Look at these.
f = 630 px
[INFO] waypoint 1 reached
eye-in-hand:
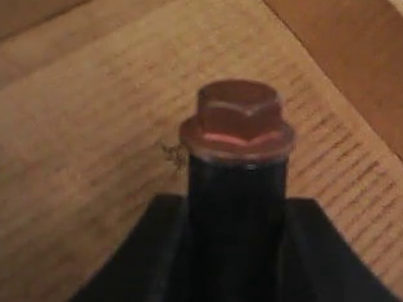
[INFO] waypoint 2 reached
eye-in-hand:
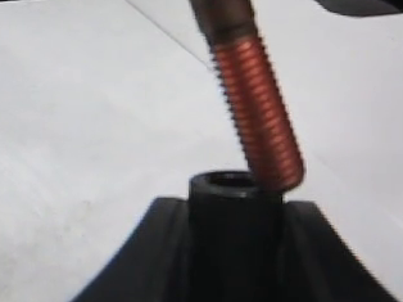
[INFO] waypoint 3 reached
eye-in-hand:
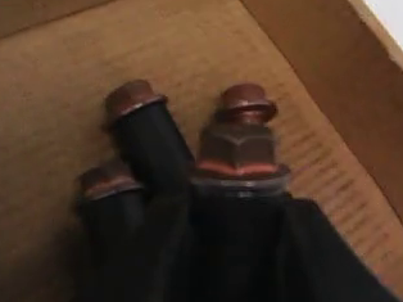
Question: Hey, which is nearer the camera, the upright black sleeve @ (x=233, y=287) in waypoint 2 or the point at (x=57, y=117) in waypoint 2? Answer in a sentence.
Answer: Weighing the upright black sleeve @ (x=233, y=287) in waypoint 2 against the point at (x=57, y=117) in waypoint 2 for camera distance, the nearer is the upright black sleeve @ (x=233, y=287) in waypoint 2.

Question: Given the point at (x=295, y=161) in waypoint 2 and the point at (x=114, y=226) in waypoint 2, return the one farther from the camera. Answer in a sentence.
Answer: Of the pair the point at (x=295, y=161) in waypoint 2 and the point at (x=114, y=226) in waypoint 2, the one farther out is the point at (x=114, y=226) in waypoint 2.

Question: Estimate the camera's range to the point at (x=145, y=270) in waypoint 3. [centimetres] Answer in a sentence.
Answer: The distance between the lens and the point at (x=145, y=270) in waypoint 3 is 9.0 centimeters.

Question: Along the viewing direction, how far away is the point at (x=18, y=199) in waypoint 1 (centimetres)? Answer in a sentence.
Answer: The point at (x=18, y=199) in waypoint 1 sits 16.6 centimeters from the camera.

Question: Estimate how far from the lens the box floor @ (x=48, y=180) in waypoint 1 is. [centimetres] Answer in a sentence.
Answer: The box floor @ (x=48, y=180) in waypoint 1 appears at a camera distance of 17.0 centimeters.

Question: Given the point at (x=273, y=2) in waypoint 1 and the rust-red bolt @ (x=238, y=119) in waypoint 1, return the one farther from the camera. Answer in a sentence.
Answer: Of the point at (x=273, y=2) in waypoint 1 and the rust-red bolt @ (x=238, y=119) in waypoint 1, the one farther from the camera is the point at (x=273, y=2) in waypoint 1.

